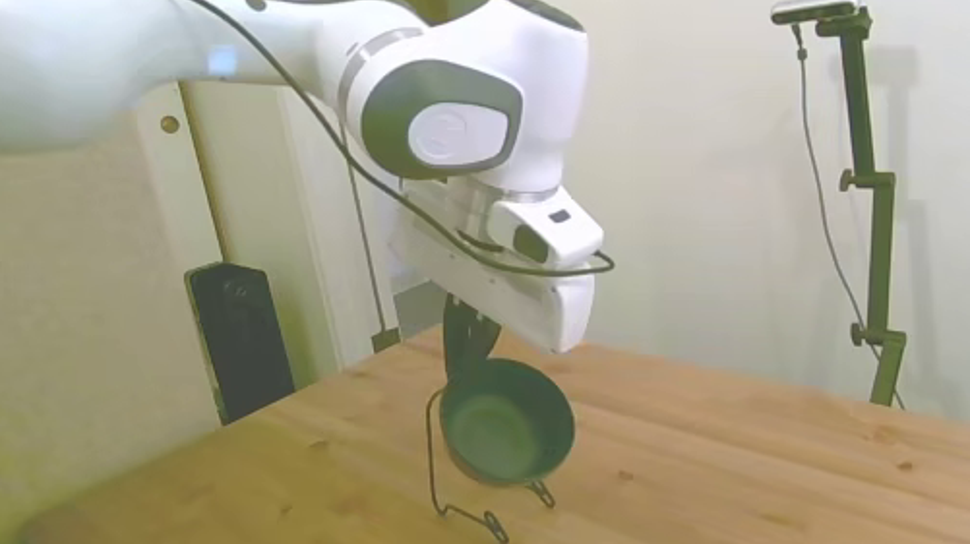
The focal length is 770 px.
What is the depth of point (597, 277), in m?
0.604
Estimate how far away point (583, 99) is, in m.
0.560
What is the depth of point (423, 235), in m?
0.652
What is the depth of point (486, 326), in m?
0.646
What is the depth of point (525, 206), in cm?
57.2
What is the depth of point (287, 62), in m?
0.550
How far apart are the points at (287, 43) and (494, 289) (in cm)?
24.0
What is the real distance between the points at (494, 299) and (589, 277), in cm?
8.3
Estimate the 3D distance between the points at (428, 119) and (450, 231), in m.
0.167
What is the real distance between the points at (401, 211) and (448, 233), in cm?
5.2
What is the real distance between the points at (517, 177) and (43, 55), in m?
0.292
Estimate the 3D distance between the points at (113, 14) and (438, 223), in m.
0.292
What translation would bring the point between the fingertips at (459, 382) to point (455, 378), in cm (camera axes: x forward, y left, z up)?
-1.5, 0.1, 0.6
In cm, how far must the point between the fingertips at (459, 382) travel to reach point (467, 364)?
3.7
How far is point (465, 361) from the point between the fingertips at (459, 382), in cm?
3.8
